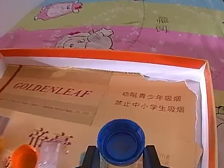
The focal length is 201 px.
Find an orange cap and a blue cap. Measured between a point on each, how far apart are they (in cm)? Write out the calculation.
Orange cap: at (24, 160), depth ≈ 16.8 cm
Blue cap: at (121, 144), depth ≈ 12.4 cm
Difference in the image plane ≈ 9.7 cm
Depth difference = 16.8 - 12.4 = 4.4 cm
Distance = √(difference in the image plane² + depth difference²) = √(9.7² + 4.4²) = 10.7 cm
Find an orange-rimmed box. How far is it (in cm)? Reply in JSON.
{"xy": [209, 100], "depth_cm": 17.8}
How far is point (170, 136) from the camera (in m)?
0.182
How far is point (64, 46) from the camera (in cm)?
30.4
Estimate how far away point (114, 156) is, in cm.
11.9
